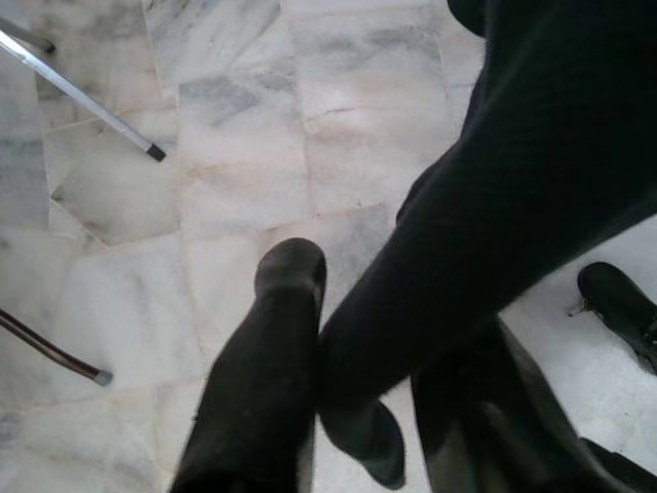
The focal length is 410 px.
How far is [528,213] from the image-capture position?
9.1 cm

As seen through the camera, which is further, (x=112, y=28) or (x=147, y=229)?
(x=112, y=28)

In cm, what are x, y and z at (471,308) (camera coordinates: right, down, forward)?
(2.8, 1.2, 8.2)

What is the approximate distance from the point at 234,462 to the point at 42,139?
3.566 feet

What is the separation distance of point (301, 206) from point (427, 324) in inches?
26.53

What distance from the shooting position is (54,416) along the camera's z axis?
772 millimetres

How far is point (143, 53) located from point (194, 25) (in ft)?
0.435

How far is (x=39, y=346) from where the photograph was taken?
2.296ft

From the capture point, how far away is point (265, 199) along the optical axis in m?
0.766

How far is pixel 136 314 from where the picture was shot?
775mm

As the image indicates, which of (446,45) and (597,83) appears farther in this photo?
(446,45)

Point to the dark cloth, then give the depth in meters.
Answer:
[513,205], 0.092 meters

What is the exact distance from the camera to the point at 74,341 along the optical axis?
0.795 m

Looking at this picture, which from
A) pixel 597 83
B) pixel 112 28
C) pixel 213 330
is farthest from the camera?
pixel 112 28

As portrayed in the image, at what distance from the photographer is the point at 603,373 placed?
596mm

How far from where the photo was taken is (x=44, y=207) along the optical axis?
87.6 cm

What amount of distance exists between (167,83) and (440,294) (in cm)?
94.8

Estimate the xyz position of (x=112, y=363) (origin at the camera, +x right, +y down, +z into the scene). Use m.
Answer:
(-0.414, 0.214, 0.766)
